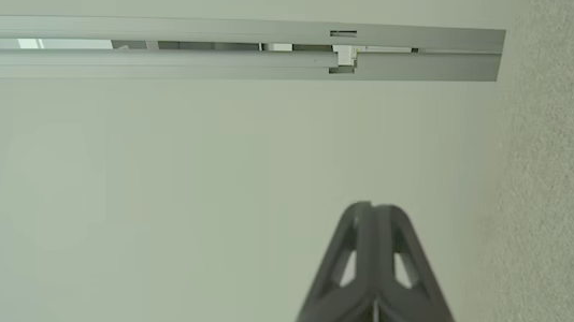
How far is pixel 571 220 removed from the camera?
0.851ft

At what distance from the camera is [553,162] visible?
28.4cm

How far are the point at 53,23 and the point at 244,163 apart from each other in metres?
0.243

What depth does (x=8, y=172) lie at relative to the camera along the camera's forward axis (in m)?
0.657

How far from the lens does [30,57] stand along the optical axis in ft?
1.913

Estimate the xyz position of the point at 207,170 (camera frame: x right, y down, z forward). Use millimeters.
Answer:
(-91, 11, 640)

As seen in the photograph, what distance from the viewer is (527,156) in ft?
1.079

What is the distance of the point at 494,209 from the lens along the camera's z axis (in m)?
0.410

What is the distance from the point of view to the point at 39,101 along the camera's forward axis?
61.0cm

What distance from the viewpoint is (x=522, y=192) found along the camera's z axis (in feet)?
1.107

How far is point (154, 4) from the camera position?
1.810 feet

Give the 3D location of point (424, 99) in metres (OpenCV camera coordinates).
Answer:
(0.162, -0.073, 0.614)

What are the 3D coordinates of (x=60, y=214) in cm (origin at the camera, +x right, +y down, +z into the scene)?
(-27.2, 6.5, 67.7)
